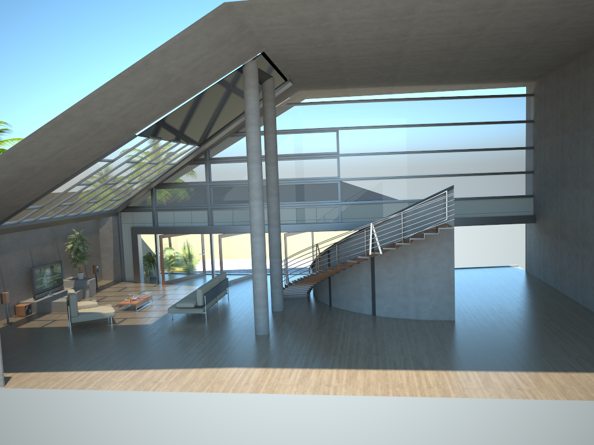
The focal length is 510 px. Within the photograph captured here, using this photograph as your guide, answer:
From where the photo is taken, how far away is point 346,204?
19056 millimetres

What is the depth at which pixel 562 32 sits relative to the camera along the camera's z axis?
12.0 metres

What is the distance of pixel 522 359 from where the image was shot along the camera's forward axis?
10.8 meters

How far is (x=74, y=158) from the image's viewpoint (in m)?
12.4

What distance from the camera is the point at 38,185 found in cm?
1277

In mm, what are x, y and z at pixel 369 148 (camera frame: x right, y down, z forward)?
(2668, -2732, 18851)

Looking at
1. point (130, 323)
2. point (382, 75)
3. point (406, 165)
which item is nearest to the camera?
point (130, 323)

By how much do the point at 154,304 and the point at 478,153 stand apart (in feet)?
41.7

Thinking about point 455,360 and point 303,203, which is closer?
point 455,360

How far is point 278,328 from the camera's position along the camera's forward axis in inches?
542

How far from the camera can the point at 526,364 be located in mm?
10535

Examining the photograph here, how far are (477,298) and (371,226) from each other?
541cm

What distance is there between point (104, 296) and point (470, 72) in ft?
48.1

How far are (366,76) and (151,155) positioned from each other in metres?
7.17

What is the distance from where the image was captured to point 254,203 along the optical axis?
12.9m

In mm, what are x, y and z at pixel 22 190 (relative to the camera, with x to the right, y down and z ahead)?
(-6680, -771, 12538)

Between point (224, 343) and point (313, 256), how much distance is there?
8.65 metres

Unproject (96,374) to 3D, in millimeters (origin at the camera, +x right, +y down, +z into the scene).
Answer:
(-4249, 3228, 10906)

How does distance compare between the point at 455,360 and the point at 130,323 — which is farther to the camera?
the point at 130,323

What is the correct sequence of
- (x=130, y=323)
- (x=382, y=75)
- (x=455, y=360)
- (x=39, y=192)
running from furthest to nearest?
1. (x=382, y=75)
2. (x=130, y=323)
3. (x=39, y=192)
4. (x=455, y=360)

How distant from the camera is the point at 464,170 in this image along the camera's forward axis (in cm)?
1901

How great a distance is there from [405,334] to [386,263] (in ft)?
7.23

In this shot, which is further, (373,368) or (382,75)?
(382,75)
